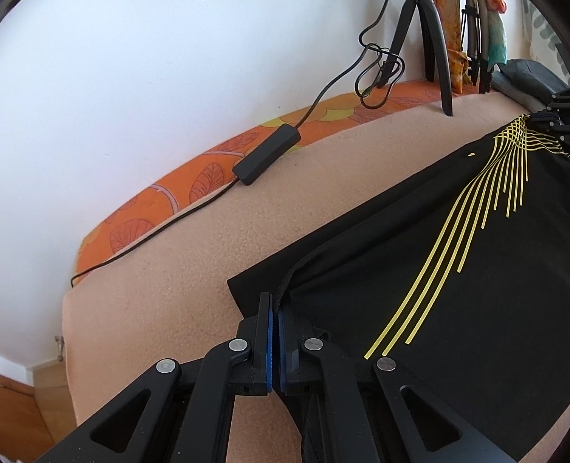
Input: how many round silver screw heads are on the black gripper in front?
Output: four of them
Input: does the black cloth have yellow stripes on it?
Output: yes, the black cloth has yellow stripes running across it.
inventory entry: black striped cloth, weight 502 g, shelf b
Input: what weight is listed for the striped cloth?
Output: 502 g
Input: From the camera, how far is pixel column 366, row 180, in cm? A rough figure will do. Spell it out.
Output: Seventeen centimetres.
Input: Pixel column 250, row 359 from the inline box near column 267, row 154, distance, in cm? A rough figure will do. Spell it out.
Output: Seventeen centimetres.
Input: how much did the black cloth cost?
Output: can't tell from the photo
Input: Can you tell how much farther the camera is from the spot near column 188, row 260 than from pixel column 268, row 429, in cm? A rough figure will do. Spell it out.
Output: Eight centimetres.
